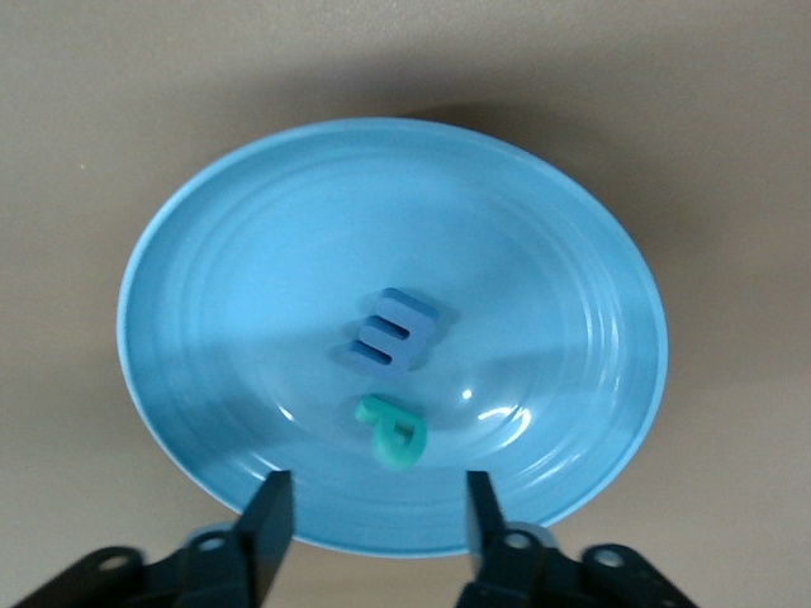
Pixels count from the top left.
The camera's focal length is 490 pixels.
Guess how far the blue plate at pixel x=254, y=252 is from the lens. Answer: 17.5 centimeters
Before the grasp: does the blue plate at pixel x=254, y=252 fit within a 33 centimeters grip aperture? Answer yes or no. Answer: Yes
